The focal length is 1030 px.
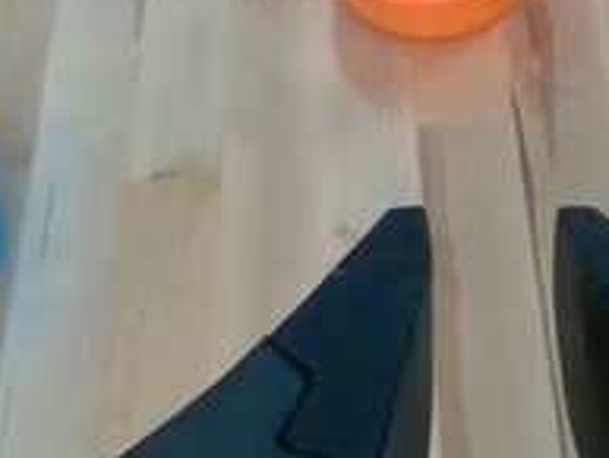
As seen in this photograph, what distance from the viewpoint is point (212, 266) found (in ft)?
1.46

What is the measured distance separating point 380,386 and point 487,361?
34.4cm

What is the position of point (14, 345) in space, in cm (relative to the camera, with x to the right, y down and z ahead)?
(-11.7, 4.6, 44.6)

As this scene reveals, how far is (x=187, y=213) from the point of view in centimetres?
45.7

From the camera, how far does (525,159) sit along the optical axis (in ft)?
1.44

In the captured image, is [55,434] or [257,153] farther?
[257,153]

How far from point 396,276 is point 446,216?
35.0 cm

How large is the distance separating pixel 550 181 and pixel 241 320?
14.1 cm

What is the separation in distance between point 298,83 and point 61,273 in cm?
13.2

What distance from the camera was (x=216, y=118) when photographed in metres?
0.48

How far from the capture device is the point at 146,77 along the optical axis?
0.49m

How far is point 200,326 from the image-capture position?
434mm

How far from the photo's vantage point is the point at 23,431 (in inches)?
16.88

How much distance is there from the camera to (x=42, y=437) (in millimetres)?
426

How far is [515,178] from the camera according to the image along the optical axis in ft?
1.43

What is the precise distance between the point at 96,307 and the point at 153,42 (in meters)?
0.14

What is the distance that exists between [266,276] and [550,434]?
131mm

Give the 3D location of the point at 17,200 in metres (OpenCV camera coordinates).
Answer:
(-0.127, -0.014, 0.477)

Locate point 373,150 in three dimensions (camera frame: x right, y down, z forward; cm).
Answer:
(3.1, -3.5, 45.3)

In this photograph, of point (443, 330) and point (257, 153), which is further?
point (257, 153)
